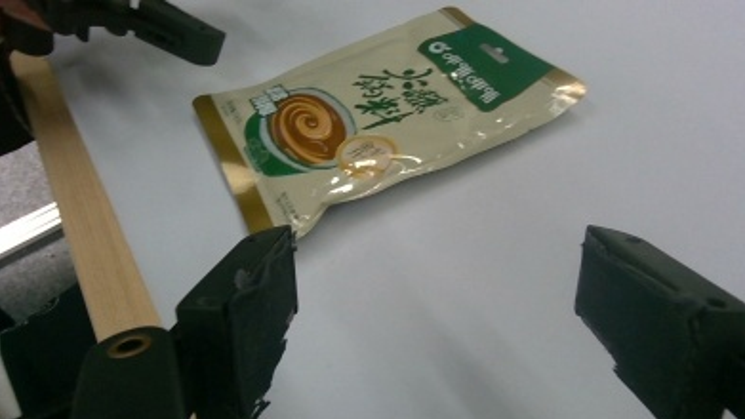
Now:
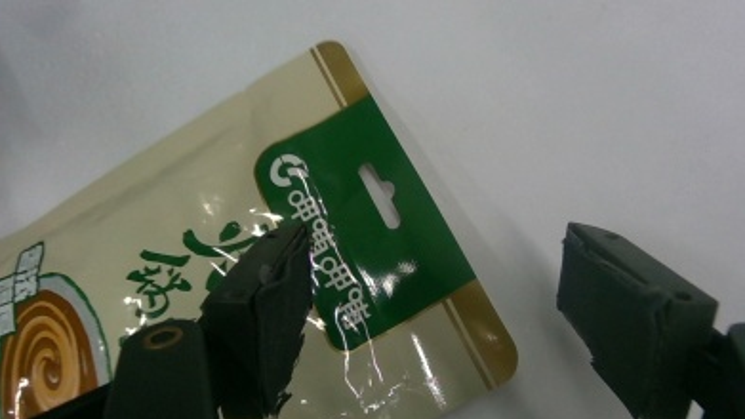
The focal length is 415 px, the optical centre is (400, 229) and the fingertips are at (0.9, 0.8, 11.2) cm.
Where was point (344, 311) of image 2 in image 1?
[484, 96]
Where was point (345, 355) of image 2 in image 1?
[489, 111]
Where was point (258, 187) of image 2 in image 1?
[422, 54]
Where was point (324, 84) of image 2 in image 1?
[449, 21]
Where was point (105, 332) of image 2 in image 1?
[344, 104]
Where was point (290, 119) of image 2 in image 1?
[434, 31]
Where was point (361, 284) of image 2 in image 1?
[490, 85]
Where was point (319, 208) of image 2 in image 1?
[461, 59]
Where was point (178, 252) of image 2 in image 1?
[382, 75]
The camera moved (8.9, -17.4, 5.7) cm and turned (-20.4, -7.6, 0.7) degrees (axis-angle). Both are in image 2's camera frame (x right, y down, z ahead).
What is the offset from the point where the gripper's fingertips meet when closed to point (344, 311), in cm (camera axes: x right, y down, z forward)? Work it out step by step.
Same point in image 1: (484, 96)
Lens distortion: small
Corrected for the turn = (484, 96) rotated by (20.4, 7.6, -0.7) degrees = (566, -110)
Shift in y = -110 − 311 = -421 px
Pixels from centre = -110 − 229 = -339 px
Depth = (focal length × move down − pixels from centre × move ahead) ÷ shift = (415 × (-17.4) − (-339) × 5.7) ÷ (-421) = (-7221 − (-1932.3)) ÷ (-421) = -5288.7 ÷ (-421) = 12.6 cm
Right of the camera = (x − centre x) × depth ÷ focal length = (344 − 400) × 12.6 ÷ 415 = -1.7 cm
Down from the camera = (y − centre y) × depth ÷ focal length = (311 − 229) × 12.6 ÷ 415 = 2.5 cm
Offset = (right, down, depth) − fingertips = (-1.7, 2.5, 12.6) − (0.9, 0.8, 11.2) = (-2.6, 1.7, 1.4) cm
Between the fingers? no
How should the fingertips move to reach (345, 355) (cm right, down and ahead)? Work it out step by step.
Same point in image 1: (489, 111)
Lens distortion: small
Corrected for the turn = (489, 111) rotated by (20.4, 7.6, -0.7) degrees = (571, -88)
Shift in y = -88 − 355 = -443 px
Pixels from centre = -88 − 229 = -317 px
Depth = (focal length × move down − pixels from centre × move ahead) ÷ shift = (415 × (-17.4) − (-317) × 5.7) ÷ (-443) = (-7221 − (-1806.9)) ÷ (-443) = -5414.1 ÷ (-443) = 12.2 cm
Right of the camera = (x − centre x) × depth ÷ focal length = (345 − 400) × 12.2 ÷ 415 = -1.6 cm
Down from the camera = (y − centre y) × depth ÷ focal length = (355 − 229) × 12.2 ÷ 415 = 3.7 cm
Offset = (right, down, depth) − fingertips = (-1.6, 3.7, 12.2) − (0.9, 0.8, 11.2) = (-2.5, 2.9, 1.0) cm
Between the fingers? no
